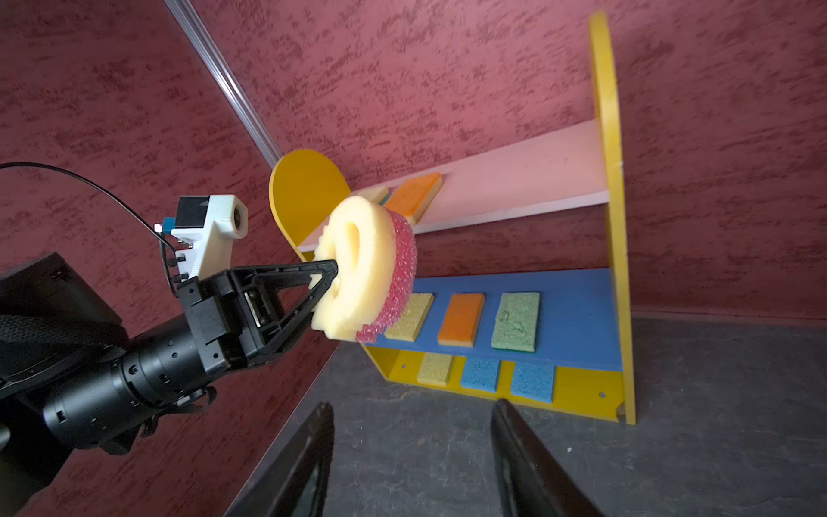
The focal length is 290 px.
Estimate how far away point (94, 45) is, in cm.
55.6
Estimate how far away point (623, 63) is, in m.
0.40
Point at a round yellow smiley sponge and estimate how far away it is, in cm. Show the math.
Location: (358, 272)
Endpoints: (354, 342), (374, 202)
Size in the image = √((374 - 354)² + (342 - 202)²) = 141 px
True size ≈ 9.5 cm
Depth = focal length · true size / size in the image = 290 · 9.5 / 141 = 19.5 cm
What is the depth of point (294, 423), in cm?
76.5
